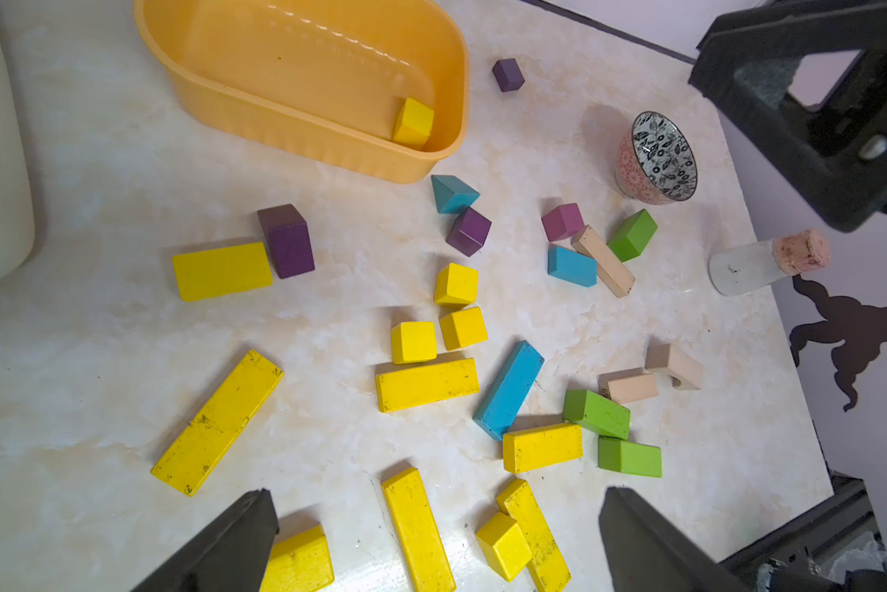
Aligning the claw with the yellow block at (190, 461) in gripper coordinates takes 15.9cm left and 10.0cm down.
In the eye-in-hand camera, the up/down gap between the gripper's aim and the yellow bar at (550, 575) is 25.0cm down.
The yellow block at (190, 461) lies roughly 21.4cm from the fingertips.
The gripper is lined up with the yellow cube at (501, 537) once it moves 5.3cm right and 19.8cm down.
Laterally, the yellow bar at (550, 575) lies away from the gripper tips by 10.1cm right.
